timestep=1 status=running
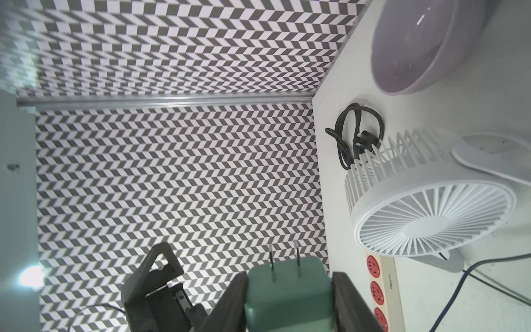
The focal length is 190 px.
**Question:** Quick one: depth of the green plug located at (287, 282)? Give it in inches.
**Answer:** Its depth is about 3.6 inches.

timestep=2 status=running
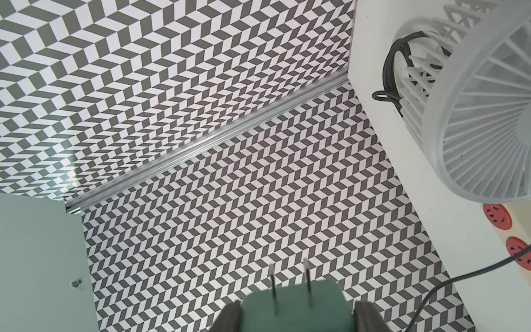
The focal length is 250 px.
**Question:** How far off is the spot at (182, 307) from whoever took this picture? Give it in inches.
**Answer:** Looks like 27.3 inches.

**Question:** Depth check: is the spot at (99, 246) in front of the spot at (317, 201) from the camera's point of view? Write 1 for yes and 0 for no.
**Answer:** 0

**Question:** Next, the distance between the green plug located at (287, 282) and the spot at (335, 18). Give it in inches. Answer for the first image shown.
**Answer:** Approximately 19.7 inches.

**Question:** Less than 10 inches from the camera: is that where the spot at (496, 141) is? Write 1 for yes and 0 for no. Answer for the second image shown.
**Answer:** 1

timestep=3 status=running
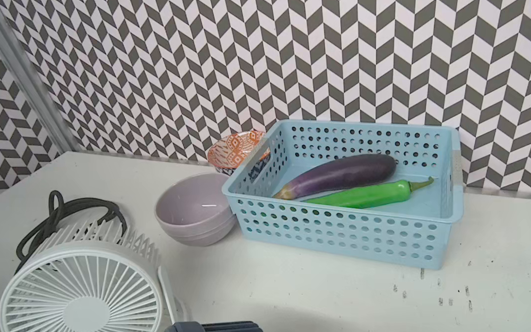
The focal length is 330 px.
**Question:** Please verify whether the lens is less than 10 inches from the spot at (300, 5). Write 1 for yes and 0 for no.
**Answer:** 0

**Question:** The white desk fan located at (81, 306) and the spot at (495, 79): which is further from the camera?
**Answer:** The spot at (495, 79) is more distant.

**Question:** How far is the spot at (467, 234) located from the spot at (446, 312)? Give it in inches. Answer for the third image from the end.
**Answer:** 5.5 inches or so.

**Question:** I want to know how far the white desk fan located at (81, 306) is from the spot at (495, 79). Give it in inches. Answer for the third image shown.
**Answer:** roughly 21.2 inches

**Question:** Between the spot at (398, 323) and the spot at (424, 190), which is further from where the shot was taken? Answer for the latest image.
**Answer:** The spot at (424, 190) is the more distant one.

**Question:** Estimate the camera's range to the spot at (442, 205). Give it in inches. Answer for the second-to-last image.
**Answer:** Roughly 17.3 inches from the viewpoint.

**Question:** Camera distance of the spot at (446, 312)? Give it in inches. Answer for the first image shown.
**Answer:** Its depth is about 9.3 inches.

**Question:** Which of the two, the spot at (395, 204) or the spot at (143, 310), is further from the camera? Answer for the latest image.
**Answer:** The spot at (395, 204) is further away.

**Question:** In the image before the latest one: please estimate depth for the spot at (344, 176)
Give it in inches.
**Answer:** About 26.4 inches from the camera.

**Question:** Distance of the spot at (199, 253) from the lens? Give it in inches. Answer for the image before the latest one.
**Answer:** It's 28.0 inches away.

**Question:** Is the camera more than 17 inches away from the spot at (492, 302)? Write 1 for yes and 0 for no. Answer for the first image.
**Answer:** 0

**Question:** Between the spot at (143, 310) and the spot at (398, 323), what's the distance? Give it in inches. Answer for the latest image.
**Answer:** 10.4 inches or so.

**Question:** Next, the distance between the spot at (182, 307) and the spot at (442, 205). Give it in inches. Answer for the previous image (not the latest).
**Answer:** 26.6 inches

